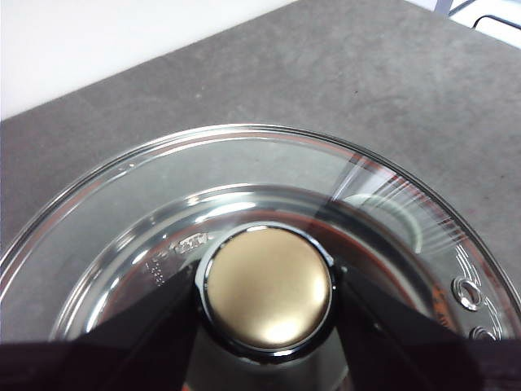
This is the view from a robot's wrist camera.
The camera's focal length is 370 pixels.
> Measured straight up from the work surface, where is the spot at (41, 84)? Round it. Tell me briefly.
Its height is 3 centimeters.
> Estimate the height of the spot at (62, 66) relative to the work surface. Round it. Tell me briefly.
It's 5 centimeters up.
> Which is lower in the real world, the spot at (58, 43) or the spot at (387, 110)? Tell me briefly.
It's the spot at (387, 110).
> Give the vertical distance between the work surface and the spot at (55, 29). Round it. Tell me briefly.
It's 10 centimeters up.
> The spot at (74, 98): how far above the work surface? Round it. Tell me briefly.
It's 0 centimeters up.
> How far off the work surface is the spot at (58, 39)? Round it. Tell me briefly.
It's 9 centimeters up.
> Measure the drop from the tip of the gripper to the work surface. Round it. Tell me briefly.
The drop is 24 centimeters.
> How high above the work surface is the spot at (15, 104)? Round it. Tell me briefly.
Its height is 2 centimeters.
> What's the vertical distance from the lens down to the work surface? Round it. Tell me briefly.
It's 36 centimeters up.
